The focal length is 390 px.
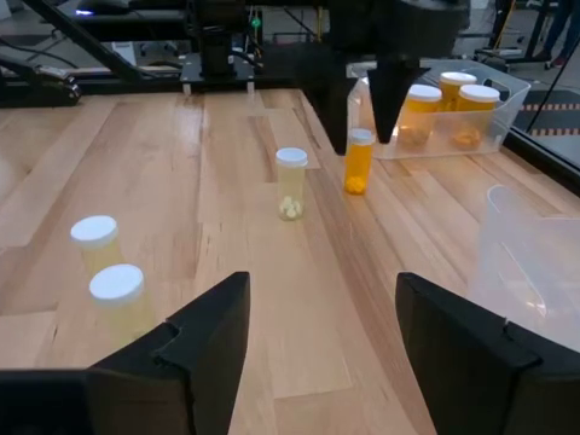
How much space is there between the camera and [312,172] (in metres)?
0.446

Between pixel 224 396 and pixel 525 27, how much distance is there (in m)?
5.644

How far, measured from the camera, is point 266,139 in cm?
52.2

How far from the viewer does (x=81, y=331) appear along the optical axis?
0.257 metres

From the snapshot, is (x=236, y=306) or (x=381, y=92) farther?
(x=381, y=92)

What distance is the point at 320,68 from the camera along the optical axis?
0.996 feet

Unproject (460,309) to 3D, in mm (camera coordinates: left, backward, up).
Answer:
(-35, -80, -19)

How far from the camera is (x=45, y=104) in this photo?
2.003 feet

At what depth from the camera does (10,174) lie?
43.3cm

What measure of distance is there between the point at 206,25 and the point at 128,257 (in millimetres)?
455

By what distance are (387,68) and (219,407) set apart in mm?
362

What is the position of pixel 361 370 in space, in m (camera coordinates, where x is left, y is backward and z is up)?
(-0.044, -0.238, -0.093)

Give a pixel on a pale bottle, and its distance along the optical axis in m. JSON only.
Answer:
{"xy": [290, 181], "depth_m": 0.345}

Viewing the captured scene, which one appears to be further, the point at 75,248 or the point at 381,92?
the point at 381,92

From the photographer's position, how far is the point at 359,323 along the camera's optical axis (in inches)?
10.53

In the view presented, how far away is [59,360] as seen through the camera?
239mm

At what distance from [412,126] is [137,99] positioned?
0.447 m

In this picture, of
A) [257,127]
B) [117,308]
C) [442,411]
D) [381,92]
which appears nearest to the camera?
[442,411]
